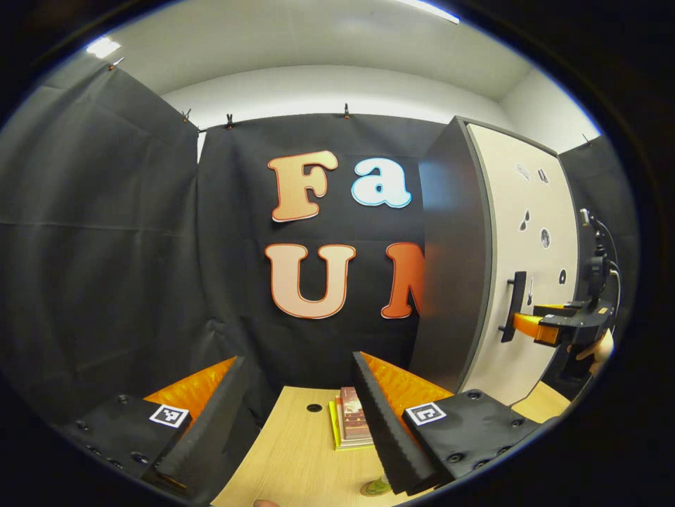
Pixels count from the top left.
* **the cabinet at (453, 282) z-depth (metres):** 0.50
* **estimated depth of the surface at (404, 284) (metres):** 0.82
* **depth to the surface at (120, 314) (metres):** 0.35
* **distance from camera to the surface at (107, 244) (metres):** 0.34
